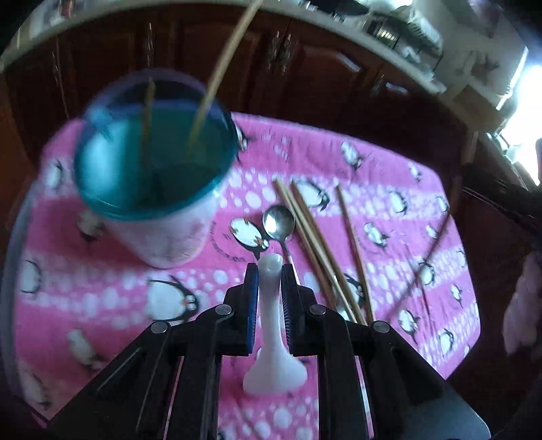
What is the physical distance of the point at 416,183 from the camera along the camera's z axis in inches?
14.37

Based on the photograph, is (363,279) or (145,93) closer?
(145,93)

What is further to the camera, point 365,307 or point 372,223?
point 372,223

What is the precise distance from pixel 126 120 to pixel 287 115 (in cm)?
71.7

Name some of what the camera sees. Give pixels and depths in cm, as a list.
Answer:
- metal spoon (279, 221): 24.9 cm
- white ceramic spoon (271, 325): 11.5 cm
- thin dark stick (435, 246): 31.9 cm
- pink penguin-print cloth (101, 291): 14.7 cm

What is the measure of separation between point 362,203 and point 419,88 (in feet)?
2.782

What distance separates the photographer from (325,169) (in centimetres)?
30.4

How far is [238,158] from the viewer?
0.267m

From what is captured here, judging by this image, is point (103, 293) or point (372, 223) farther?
point (372, 223)

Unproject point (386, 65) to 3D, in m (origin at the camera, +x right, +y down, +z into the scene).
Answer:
(0.462, -0.608, 0.541)

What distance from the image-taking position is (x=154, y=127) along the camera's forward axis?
144 millimetres

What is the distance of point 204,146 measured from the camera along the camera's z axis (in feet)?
0.486

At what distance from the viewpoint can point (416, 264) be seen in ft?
0.911

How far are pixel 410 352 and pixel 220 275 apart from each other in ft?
0.583

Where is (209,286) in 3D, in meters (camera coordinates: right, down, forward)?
(-0.056, 0.063, 0.188)

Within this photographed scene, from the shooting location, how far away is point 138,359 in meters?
0.049

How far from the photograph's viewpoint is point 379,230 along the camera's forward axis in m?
0.295

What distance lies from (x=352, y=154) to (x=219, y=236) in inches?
9.79
